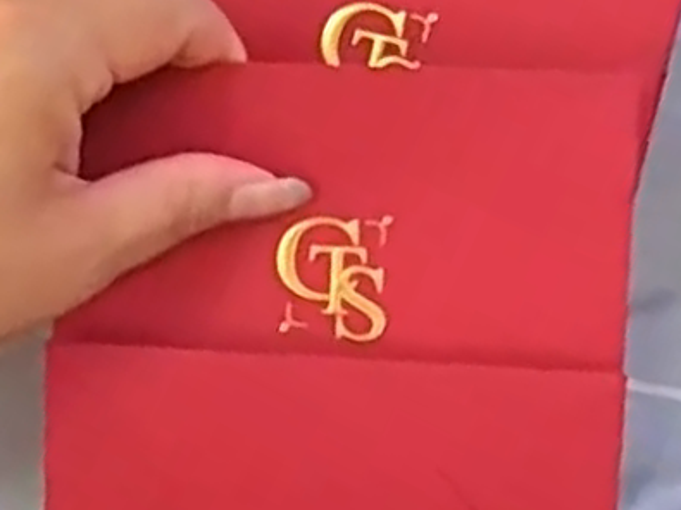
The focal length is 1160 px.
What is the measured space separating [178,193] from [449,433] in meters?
0.09

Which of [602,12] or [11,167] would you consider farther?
[602,12]

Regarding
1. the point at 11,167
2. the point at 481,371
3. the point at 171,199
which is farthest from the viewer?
the point at 481,371

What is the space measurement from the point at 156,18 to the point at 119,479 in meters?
0.12

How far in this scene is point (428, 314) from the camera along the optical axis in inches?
11.27

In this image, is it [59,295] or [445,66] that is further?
[445,66]

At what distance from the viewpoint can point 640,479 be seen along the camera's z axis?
12.01 inches

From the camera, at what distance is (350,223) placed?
285mm

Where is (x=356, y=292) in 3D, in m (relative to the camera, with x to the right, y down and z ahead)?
(0.003, 0.009, 0.286)

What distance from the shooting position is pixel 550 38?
0.30 metres

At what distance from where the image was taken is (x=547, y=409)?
0.931 feet

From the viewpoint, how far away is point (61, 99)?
0.23 m

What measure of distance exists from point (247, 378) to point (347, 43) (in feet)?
0.29

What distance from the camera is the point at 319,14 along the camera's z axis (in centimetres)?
30.1

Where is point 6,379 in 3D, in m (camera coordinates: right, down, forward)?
(-0.092, 0.034, 0.313)

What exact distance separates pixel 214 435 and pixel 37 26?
112 millimetres

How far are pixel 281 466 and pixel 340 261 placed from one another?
53mm

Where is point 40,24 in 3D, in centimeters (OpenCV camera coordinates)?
(-6.0, -4.6, 22.8)

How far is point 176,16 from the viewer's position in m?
0.25

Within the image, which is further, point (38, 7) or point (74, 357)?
point (74, 357)

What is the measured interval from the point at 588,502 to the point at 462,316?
0.174ft

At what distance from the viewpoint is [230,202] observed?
0.889 feet

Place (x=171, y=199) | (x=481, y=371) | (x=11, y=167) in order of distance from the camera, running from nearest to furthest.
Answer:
(x=11, y=167)
(x=171, y=199)
(x=481, y=371)
